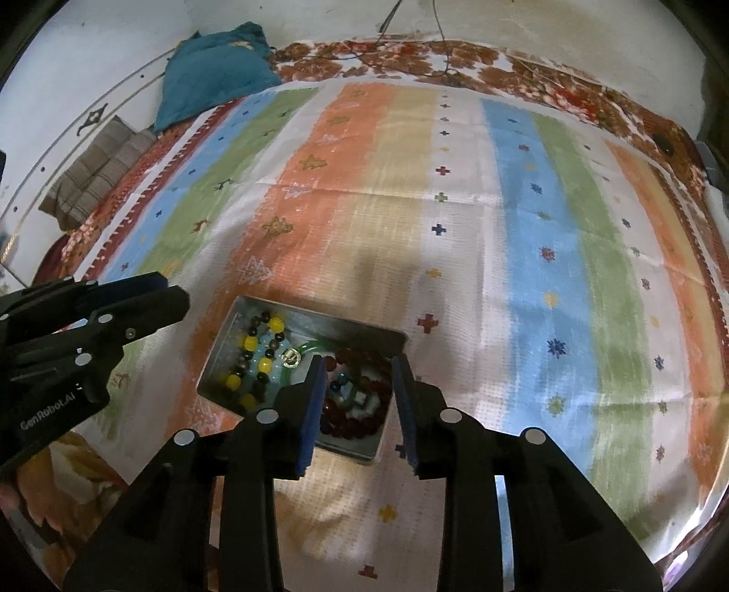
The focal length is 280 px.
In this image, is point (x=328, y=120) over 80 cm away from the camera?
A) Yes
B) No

B

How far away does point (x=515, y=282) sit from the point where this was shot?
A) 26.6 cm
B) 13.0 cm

A

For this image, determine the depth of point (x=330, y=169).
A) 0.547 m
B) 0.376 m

B

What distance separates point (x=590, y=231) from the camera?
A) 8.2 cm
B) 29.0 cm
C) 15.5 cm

B

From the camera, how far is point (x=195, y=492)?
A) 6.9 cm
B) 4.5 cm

B

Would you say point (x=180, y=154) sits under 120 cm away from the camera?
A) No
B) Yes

B

